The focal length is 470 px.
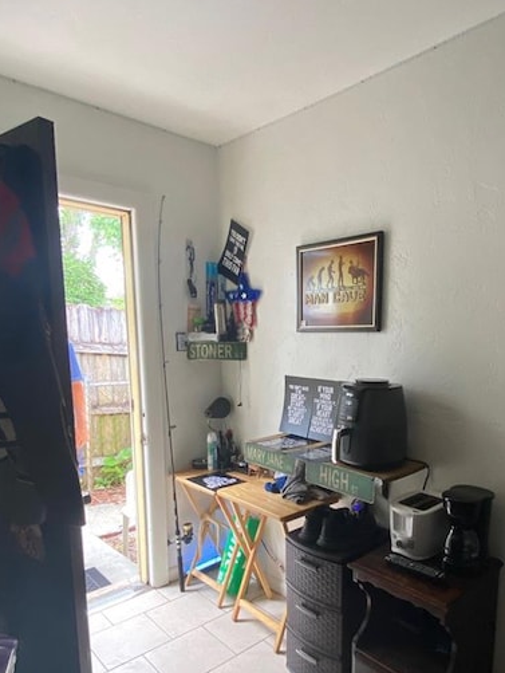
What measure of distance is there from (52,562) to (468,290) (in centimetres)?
177

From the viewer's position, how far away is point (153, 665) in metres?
1.99

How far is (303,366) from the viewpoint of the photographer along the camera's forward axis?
2363 millimetres

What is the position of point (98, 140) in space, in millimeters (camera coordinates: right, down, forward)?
(-693, -885, 2530)

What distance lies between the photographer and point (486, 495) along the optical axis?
1491 mm

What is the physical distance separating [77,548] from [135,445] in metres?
1.02

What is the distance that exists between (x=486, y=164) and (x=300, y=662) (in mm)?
2064

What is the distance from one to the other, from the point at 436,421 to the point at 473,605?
26.5 inches

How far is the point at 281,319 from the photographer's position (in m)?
2.50

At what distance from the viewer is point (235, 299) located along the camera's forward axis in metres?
2.74

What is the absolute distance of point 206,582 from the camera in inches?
103

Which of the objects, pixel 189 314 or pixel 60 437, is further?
pixel 189 314

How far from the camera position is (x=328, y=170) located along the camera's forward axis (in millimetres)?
2248

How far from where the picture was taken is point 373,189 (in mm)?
2043

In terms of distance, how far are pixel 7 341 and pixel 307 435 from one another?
128 cm

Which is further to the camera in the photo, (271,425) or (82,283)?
(82,283)

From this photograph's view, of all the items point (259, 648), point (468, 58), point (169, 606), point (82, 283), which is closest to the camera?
point (468, 58)

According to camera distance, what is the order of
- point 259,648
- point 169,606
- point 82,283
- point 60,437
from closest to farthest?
point 60,437
point 259,648
point 169,606
point 82,283

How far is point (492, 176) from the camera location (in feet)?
5.36

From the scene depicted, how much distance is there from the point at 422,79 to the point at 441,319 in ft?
2.91

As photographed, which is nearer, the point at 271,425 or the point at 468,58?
the point at 468,58

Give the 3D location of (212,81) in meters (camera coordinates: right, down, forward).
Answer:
(-0.14, -1.02, 2.18)

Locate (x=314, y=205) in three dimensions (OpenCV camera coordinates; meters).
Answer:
(0.31, -0.58, 2.31)
